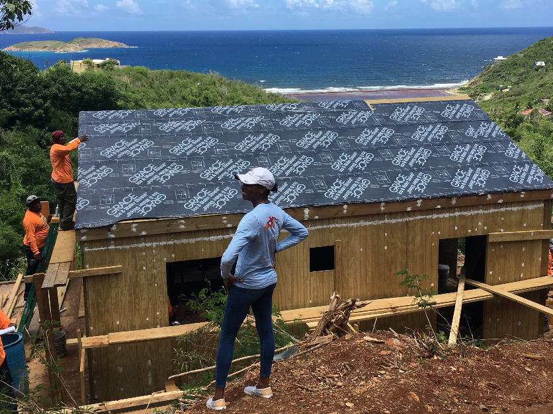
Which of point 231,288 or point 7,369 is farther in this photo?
point 7,369

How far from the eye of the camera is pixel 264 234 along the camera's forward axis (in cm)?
565

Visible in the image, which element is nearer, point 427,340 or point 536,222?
point 427,340

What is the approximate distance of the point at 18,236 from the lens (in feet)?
57.9

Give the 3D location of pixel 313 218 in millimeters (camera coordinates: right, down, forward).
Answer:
(575, 172, 9234)

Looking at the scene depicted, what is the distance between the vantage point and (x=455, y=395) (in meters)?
6.30

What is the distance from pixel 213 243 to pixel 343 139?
3244 mm

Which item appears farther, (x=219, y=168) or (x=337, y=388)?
(x=219, y=168)

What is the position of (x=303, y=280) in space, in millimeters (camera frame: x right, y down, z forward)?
(435, 1159, 9514)

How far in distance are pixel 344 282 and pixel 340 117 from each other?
10.9 feet

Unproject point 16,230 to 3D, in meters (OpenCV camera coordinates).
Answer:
(-7.86, 0.72, 18.63)

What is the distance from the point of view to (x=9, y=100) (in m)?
28.2

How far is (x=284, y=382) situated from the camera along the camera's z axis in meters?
6.63

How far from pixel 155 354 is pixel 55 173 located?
3.40 meters

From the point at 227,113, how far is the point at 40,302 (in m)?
4.61

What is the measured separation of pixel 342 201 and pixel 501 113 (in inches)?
1823

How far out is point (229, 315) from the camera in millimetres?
5804

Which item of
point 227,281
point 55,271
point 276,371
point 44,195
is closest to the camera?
point 227,281

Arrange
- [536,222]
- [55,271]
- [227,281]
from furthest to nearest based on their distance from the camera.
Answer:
[536,222] > [55,271] > [227,281]

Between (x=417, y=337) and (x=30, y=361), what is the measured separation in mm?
6280

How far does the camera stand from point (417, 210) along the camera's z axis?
9.65 metres

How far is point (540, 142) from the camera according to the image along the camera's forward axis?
36768 millimetres

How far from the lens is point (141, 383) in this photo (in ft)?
29.4
